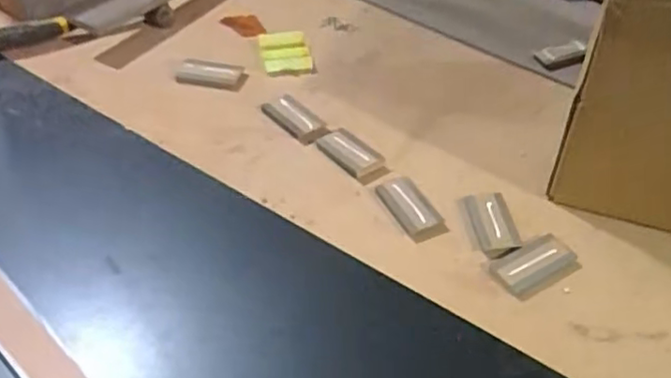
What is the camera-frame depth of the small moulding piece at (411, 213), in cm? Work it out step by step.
Opposite edges: (387, 179), (433, 237)
Physical size across the line of sight ≈ 7.7 cm
Apparent size = √((433 - 387)² + (237 - 179)²) = 74 px
Focal length ≈ 640 px
Distance from the camera = focal length · physical size / apparent size = 640 · 7.7 / 74 = 66.6 cm
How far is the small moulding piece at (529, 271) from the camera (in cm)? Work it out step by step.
Opposite edges: (500, 284), (570, 248)
Physical size across the line of sight ≈ 7.6 cm
Apparent size = √((570 - 500)² + (284 - 248)²) = 79 px
Distance from the camera = focal length · physical size / apparent size = 640 · 7.6 / 79 = 61.6 cm
